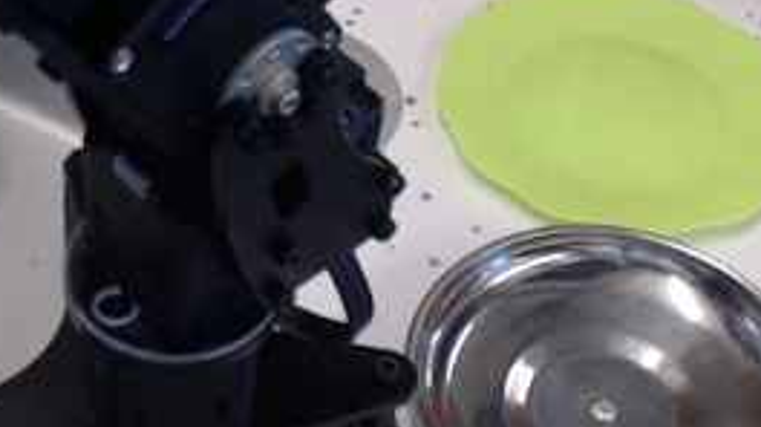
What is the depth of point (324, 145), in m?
0.275
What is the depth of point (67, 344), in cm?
35.7
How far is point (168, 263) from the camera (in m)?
0.290
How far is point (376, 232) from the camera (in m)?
0.308
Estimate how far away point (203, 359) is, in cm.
30.1
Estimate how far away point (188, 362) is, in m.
0.301
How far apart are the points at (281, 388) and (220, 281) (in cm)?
6.2
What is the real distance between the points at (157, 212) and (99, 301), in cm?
3.2
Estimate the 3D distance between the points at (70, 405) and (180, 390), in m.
0.033
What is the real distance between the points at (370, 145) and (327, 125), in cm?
3.4
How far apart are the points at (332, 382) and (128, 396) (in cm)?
5.2
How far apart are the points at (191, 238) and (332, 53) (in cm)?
4.2
